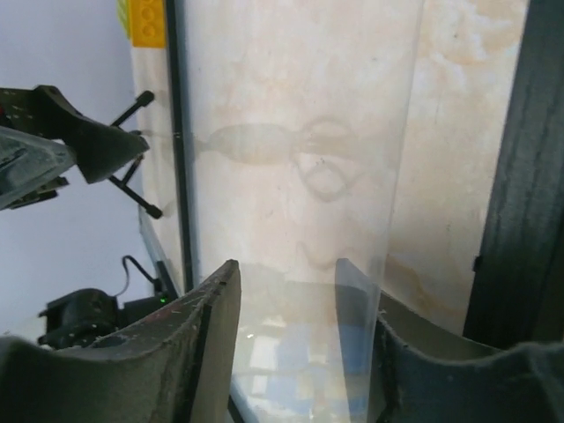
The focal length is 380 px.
Q: What's the range from the camera to the small yellow gridded block at x=140, y=18?
A) 208 mm
B) 117 mm
C) 66 mm
D) 370 mm
A: D)
Q: Measure the sideways offset of the small yellow gridded block at x=140, y=18 from the jaws.
A) left: 150 mm
B) right: 150 mm
A: A)
